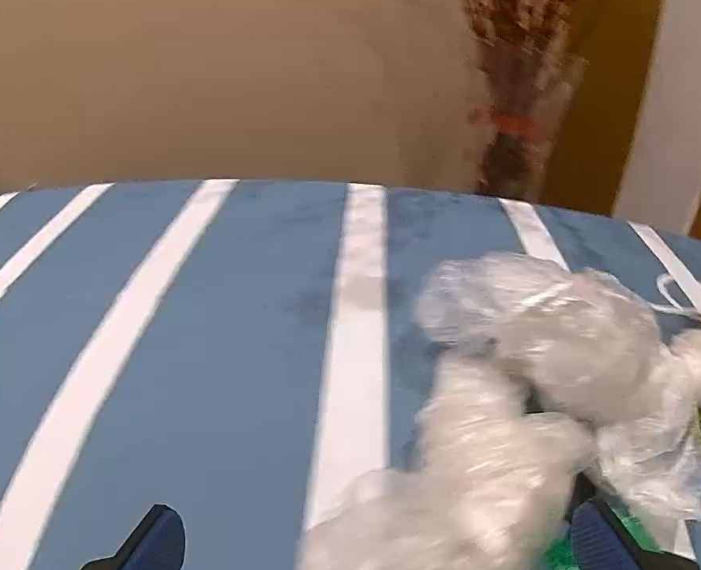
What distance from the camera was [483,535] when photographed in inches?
4.79

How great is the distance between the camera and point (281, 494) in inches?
6.55

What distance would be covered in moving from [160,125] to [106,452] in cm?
75.6

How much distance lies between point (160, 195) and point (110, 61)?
533 mm

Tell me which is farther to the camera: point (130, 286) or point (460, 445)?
point (130, 286)

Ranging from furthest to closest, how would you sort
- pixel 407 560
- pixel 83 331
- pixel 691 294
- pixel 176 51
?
1. pixel 176 51
2. pixel 691 294
3. pixel 83 331
4. pixel 407 560

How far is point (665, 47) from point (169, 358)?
2.887 feet

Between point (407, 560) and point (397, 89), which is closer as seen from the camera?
point (407, 560)

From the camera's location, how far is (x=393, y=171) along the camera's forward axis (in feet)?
2.736

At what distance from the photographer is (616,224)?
403 millimetres

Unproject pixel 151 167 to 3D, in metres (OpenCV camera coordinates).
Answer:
(-0.369, -0.229, 0.842)

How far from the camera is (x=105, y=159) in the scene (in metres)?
0.831

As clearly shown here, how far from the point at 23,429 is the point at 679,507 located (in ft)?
0.930

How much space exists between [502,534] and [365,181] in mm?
769

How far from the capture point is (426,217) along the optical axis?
372 mm

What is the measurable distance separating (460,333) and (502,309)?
2.1 cm

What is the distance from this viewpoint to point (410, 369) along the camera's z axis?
0.228 metres

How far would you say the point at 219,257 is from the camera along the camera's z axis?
0.310 metres

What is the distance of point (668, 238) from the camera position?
1.296 feet

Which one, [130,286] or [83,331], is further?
[130,286]

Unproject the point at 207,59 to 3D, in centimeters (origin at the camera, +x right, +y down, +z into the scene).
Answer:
(-24.0, -38.6, 73.5)

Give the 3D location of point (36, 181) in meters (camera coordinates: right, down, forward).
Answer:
(-0.652, -0.243, 0.854)

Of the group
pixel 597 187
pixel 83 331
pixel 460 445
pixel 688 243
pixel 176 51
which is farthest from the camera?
pixel 597 187
